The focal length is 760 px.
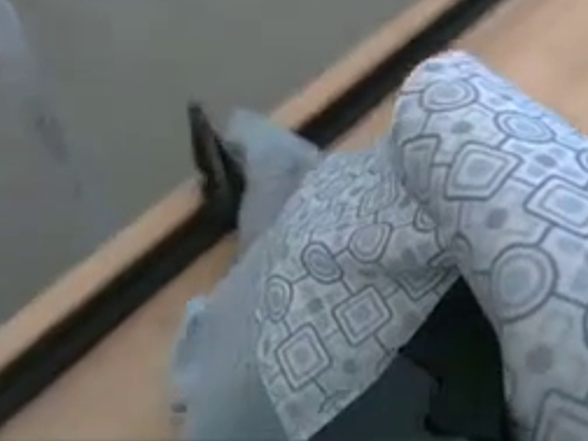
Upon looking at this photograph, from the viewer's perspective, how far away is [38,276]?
4.158 ft

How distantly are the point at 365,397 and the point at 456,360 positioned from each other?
11 millimetres

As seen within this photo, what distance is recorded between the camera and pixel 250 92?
1.409 metres

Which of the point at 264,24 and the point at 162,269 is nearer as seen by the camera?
the point at 162,269

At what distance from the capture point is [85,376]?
43.6 cm

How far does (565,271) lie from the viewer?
73 mm

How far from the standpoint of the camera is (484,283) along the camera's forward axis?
80 mm

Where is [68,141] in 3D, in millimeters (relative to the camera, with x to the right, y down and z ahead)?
(-362, -134, 1348)

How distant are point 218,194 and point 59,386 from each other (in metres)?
0.128

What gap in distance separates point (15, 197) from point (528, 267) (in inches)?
51.86

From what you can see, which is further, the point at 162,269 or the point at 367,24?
the point at 367,24

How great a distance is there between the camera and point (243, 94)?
1408 mm

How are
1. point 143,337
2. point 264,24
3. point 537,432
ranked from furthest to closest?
1. point 264,24
2. point 143,337
3. point 537,432

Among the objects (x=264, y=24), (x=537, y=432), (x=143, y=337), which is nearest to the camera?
(x=537, y=432)

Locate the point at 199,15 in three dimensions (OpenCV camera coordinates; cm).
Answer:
(-17.1, -38.6, 146.0)

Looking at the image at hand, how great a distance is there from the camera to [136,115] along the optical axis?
1377mm

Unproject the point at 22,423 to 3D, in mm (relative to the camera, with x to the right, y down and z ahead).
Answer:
(-134, 102, 427)

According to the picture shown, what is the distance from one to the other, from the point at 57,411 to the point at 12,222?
92.3 centimetres

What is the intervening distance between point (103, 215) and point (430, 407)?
128.3 centimetres

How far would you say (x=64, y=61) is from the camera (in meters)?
1.404

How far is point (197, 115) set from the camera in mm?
455
